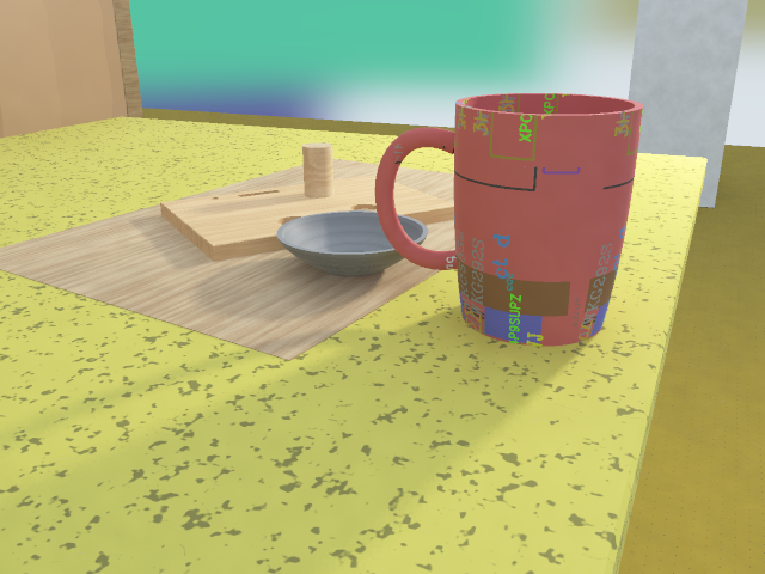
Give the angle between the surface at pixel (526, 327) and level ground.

81 degrees

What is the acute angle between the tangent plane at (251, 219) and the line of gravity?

90 degrees

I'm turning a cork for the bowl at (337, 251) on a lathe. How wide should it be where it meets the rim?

8 cm

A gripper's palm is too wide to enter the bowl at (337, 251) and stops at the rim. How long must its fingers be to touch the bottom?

2 cm

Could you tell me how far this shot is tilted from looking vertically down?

69 degrees

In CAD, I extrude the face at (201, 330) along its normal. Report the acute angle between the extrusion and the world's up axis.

3 degrees

